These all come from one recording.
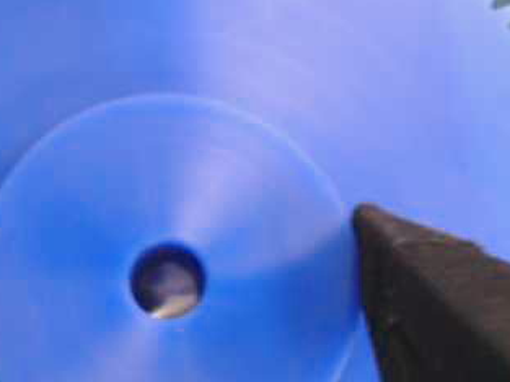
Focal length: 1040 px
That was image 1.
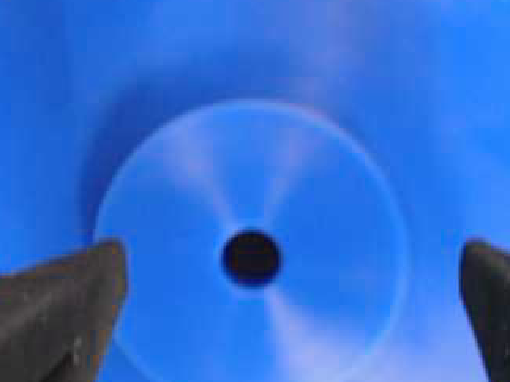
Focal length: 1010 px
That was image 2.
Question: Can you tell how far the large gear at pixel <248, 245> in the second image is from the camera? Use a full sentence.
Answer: The range from the camera to the large gear at pixel <248, 245> in the second image is 19 cm.

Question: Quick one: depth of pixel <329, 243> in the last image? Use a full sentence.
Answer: Measured from the camera, pixel <329, 243> in the last image is 18 cm away.

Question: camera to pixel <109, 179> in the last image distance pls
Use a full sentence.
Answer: Pixel <109, 179> in the last image appears at a camera distance of 19 cm.

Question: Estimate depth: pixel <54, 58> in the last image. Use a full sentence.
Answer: The distance between the lens and pixel <54, 58> in the last image is 19 cm.

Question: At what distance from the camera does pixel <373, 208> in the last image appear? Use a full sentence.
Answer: In camera coordinates, pixel <373, 208> in the last image has a depth of 18 cm.

